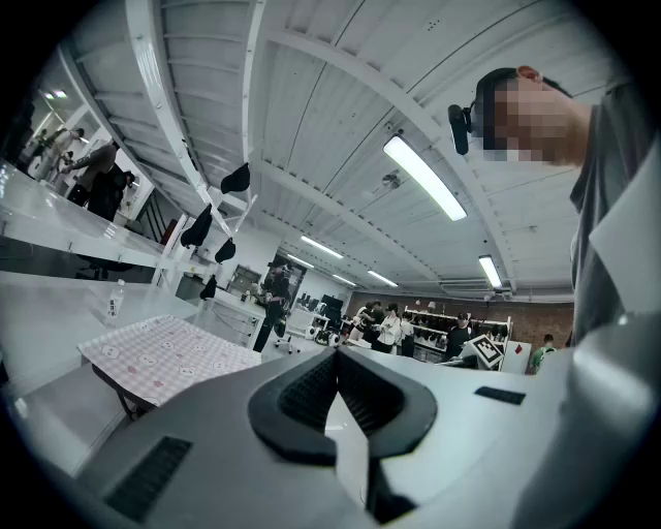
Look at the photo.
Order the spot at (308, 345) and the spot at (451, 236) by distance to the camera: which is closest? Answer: the spot at (451, 236)
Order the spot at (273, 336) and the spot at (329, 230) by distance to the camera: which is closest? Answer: the spot at (273, 336)
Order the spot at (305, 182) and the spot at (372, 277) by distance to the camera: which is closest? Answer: the spot at (305, 182)
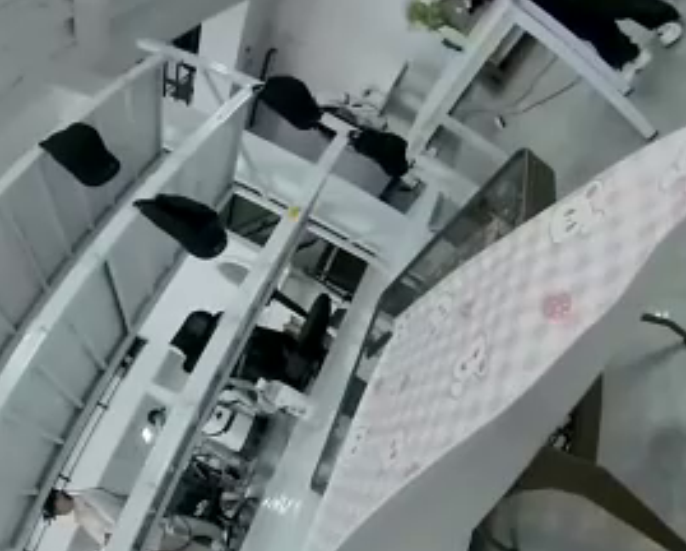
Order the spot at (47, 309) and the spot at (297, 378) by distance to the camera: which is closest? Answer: the spot at (47, 309)
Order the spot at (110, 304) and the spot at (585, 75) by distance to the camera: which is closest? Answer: the spot at (110, 304)
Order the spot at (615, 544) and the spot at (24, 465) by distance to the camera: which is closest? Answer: the spot at (615, 544)
